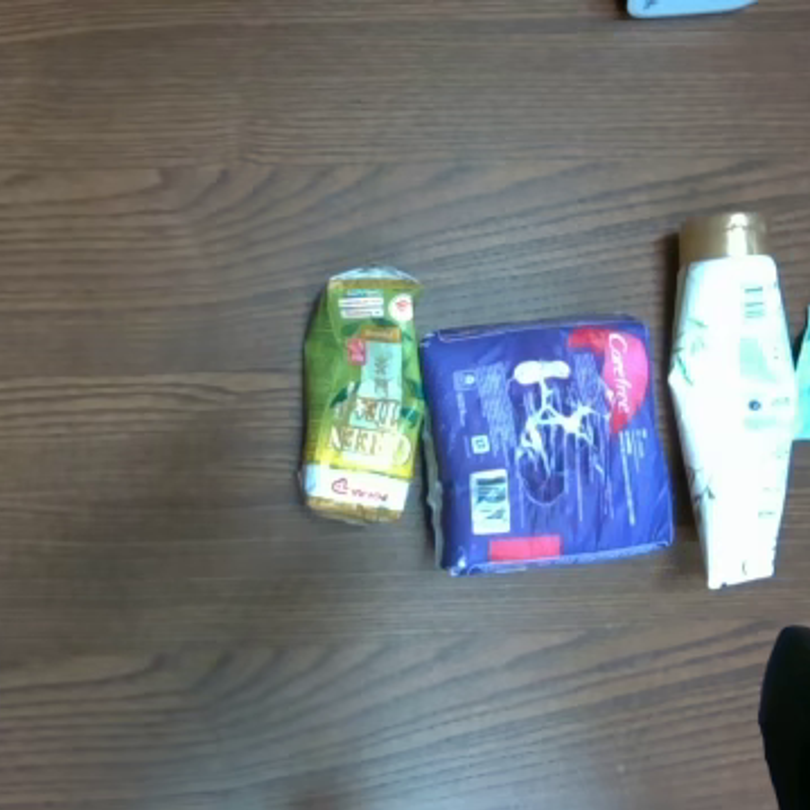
Q1. If the gripper drifted off the purple pack and ended up over the white tube, which way did it drift, right or left?
A1. right

Q2. Suppose the robot spins its wrist half a turn around the camera's viewing axis. Would the white tube then appear right or left of the purple pack?
A2. left

